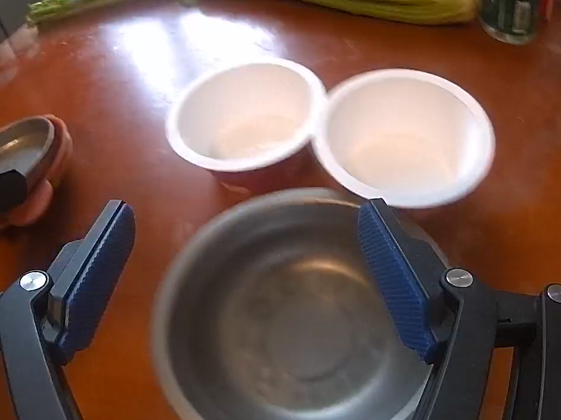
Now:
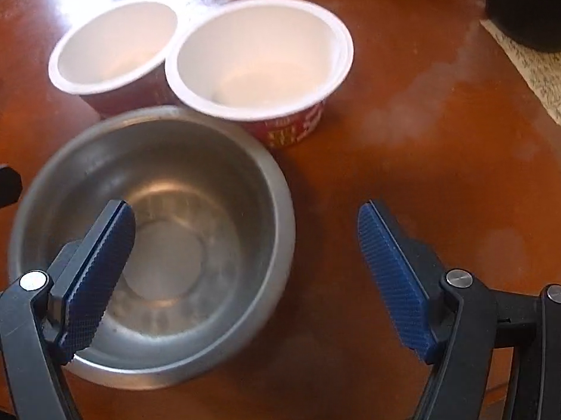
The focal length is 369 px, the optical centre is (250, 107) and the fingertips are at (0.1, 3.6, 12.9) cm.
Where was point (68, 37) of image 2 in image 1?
[181, 98]
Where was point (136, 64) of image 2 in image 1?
[268, 135]
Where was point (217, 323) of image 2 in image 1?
[368, 400]
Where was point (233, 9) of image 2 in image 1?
[370, 81]
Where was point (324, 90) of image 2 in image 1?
[475, 175]
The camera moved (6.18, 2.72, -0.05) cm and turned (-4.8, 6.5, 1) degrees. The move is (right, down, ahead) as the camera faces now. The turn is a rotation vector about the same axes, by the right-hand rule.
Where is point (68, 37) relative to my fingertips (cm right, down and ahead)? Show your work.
Match in image 1: (181, 98)
Lens distortion: too large to triangulate
Depth ≈ 25.9 cm
Right of the camera ≈ -14.2 cm
Down from the camera ≈ -5.4 cm
From the fingertips = (right, down, depth) - fingertips = (-14.2, -5.4, 25.9) - (0.1, 3.6, 12.9) = (-14.3, -9.0, 13.0) cm
Between the fingers? no
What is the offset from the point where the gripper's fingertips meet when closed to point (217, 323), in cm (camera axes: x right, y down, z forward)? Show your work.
Match in image 1: (368, 400)
Lens distortion: too large to triangulate
Depth ≈ 15.3 cm
Right of the camera ≈ -1.5 cm
Down from the camera ≈ 10.2 cm
From the fingertips = (right, down, depth) - fingertips = (-1.5, 10.2, 15.3) - (0.1, 3.6, 12.9) = (-1.6, 6.6, 2.4) cm
Between the fingers? no
